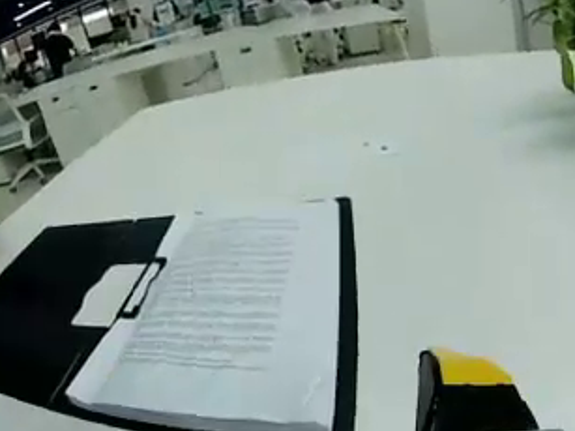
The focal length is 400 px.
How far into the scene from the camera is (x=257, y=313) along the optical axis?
0.343 metres

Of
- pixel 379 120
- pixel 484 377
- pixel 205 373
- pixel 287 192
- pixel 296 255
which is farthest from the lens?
pixel 379 120

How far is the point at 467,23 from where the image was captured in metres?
2.391

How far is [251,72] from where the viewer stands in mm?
2385

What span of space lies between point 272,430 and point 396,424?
85 millimetres

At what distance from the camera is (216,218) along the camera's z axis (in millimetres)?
495

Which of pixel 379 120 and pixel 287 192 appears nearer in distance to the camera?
pixel 287 192

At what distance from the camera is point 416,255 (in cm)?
38.5

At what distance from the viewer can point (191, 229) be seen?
484mm

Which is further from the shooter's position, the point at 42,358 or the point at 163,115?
the point at 163,115

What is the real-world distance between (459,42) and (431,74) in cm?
198.5

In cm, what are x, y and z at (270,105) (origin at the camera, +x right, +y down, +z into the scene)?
(-3.5, -26.1, 92.4)

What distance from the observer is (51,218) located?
61.1 cm

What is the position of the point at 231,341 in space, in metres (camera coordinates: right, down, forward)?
(-0.043, 0.106, 0.316)

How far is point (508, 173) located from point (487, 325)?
261mm

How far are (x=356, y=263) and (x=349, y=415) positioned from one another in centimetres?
16.9

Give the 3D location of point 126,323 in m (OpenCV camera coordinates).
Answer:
(-0.151, 0.108, 0.351)

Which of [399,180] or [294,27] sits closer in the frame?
[399,180]

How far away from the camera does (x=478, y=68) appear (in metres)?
0.898

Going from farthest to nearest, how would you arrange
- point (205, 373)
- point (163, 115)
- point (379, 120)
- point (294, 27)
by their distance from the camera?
point (294, 27)
point (163, 115)
point (379, 120)
point (205, 373)

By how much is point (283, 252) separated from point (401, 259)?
0.404ft

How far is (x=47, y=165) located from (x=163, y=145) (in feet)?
8.942

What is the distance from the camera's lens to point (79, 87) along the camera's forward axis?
2394mm
